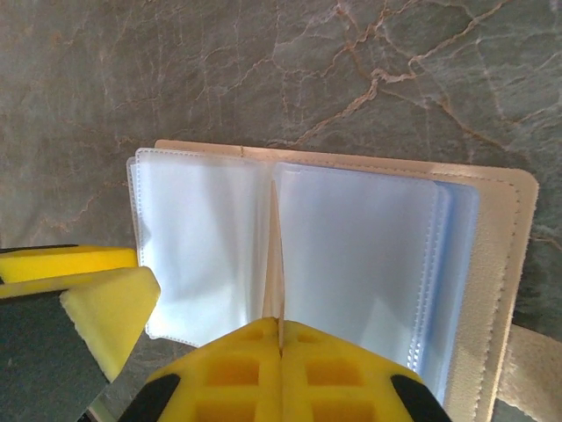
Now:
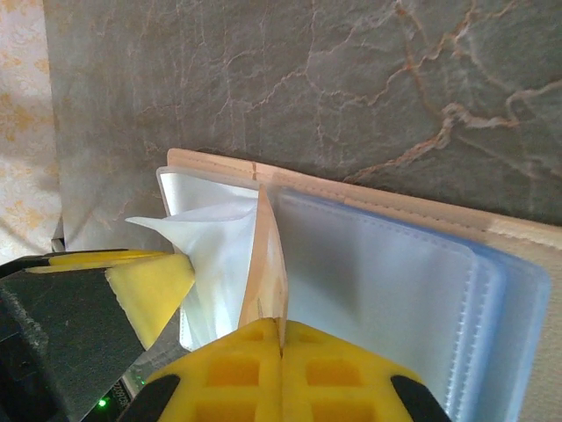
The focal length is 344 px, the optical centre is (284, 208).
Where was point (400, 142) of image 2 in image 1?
[344, 99]
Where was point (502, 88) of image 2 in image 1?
[405, 55]
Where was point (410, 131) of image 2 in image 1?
[350, 91]
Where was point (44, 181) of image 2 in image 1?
out of view
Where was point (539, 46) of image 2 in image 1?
[422, 29]
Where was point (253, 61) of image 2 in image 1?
[228, 54]
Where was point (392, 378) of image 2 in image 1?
on the gripper
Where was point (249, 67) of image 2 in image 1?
[225, 59]
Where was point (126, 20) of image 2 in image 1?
[99, 29]
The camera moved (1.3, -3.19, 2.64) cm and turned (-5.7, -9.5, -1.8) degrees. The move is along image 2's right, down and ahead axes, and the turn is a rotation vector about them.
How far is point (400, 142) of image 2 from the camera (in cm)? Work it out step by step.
Match in image 1: (344, 99)
Lens distortion: small
Corrected for the turn = (344, 99) rotated by (5.7, 9.5, 1.8) degrees = (413, 57)
Disparity in y = 57 - 142 = -85 px
Pixels from centre = 57 - 208 = -151 px
Depth = (focal length × move down - pixels from centre × move ahead) / disparity = (344 × (-3.19) - (-151) × 2.64) / (-85) = (-1097.36 - (-398.64)) / (-85) = -698.72 / (-85) = 8.2 cm
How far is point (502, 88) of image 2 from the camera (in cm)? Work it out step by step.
Match in image 1: (405, 55)
Lens distortion: small
Corrected for the turn = (405, 55) rotated by (5.7, 9.5, 1.8) degrees = (489, 3)
Disparity in y = 3 - 88 = -85 px
Pixels from centre = 3 - 208 = -205 px
Depth = (focal length × move down - pixels from centre × move ahead) / disparity = (344 × (-3.19) - (-205) × 2.64) / (-85) = (-1097.36 - (-541.2)) / (-85) = -556.16 / (-85) = 6.5 cm
